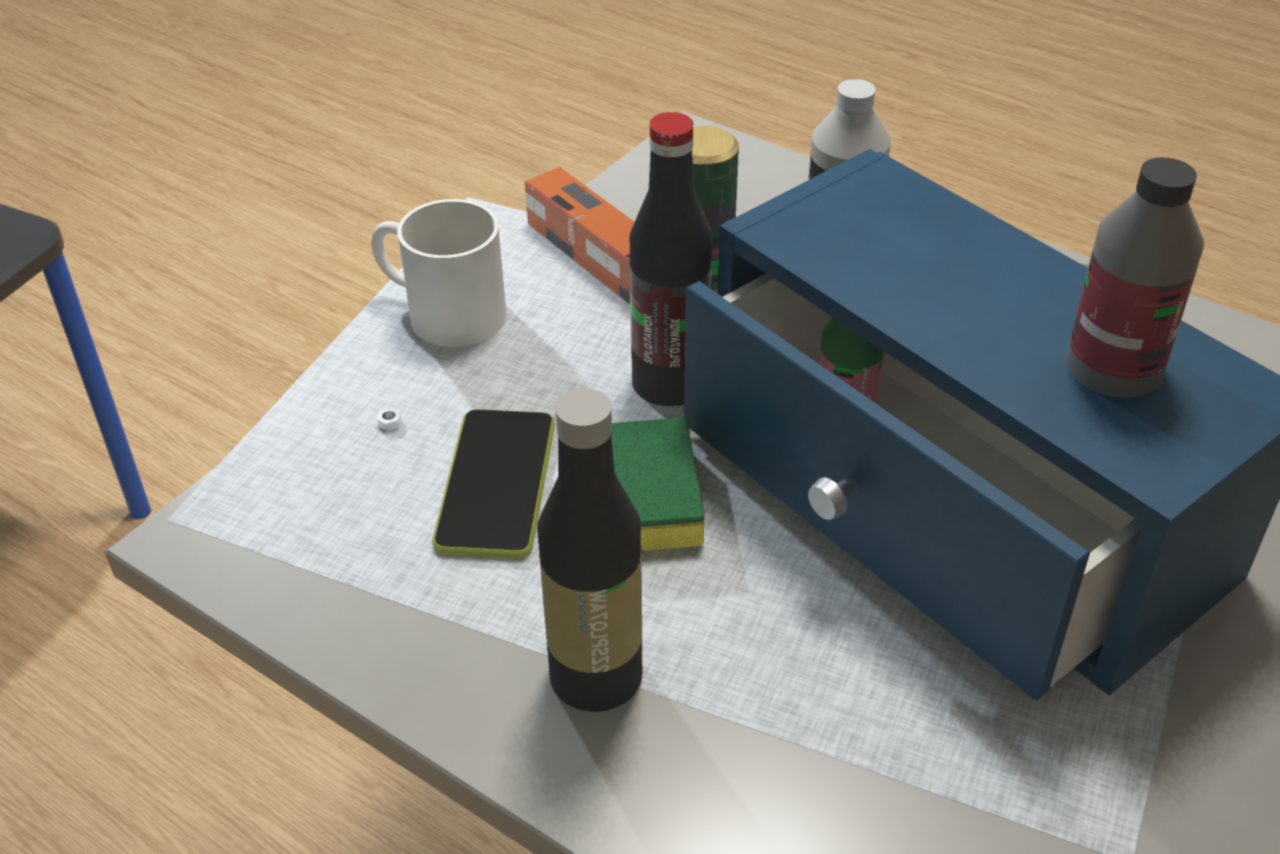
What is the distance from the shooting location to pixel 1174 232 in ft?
2.65

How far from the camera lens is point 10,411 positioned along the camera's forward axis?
6.949ft

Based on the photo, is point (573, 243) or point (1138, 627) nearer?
point (1138, 627)

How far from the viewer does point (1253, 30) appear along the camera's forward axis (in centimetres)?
292.2

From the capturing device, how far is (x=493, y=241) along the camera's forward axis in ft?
3.71

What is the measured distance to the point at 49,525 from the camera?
1.95 m

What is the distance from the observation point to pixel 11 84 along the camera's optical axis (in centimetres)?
280.9

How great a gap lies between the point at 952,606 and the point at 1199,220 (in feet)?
5.77

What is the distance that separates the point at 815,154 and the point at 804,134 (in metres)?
1.50

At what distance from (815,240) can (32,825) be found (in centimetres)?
115.8

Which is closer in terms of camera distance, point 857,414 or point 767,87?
point 857,414

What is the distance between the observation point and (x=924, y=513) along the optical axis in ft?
2.94

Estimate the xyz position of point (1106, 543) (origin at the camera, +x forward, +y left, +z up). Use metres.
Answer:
(0.847, -0.272, -0.068)

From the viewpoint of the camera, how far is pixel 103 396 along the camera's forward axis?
1.81m

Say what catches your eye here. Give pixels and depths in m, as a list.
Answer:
- sponge (660, 481): 1.013 m

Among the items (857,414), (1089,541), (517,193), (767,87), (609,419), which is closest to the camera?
(609,419)

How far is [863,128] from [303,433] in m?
0.51

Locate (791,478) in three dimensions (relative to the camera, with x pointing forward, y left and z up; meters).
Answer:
(0.995, -0.104, -0.035)
